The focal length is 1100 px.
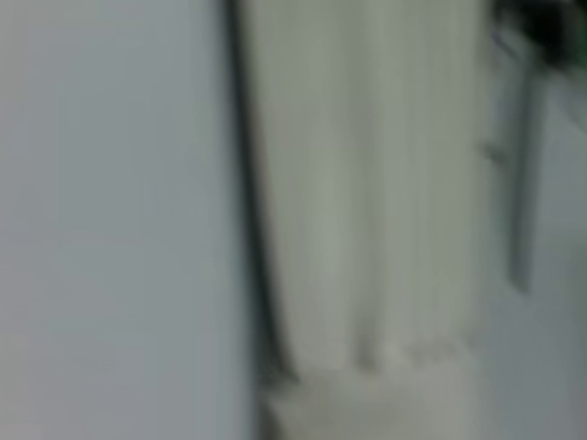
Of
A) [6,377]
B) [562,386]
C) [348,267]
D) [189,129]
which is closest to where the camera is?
[6,377]

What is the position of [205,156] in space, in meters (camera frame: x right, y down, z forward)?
(-0.061, -0.045, 0.777)

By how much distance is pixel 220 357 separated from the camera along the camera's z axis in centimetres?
80.2

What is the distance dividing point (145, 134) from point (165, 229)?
0.066 m

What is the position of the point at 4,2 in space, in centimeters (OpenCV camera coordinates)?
(-13.2, -10.0, 51.7)

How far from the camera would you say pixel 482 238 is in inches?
34.86

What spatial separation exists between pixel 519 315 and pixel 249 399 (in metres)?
2.844

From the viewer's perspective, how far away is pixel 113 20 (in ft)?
2.070

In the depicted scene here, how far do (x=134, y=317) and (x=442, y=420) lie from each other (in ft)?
1.071

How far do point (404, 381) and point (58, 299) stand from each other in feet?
1.224

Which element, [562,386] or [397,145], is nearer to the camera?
[397,145]

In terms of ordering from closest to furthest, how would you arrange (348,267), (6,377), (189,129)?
(6,377) → (189,129) → (348,267)

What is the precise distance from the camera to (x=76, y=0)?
0.588m

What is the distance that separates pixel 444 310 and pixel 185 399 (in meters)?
0.233

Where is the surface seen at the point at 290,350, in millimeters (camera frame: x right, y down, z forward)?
(-2, 102, 868)

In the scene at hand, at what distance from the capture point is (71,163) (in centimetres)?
57.9

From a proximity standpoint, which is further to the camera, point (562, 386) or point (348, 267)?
point (562, 386)

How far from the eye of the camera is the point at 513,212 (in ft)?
6.483

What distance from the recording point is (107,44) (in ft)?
2.042

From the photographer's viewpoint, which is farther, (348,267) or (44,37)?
(348,267)

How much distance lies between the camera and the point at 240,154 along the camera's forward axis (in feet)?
2.801

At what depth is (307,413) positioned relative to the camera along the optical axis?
0.874 m

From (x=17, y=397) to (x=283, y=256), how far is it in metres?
0.348
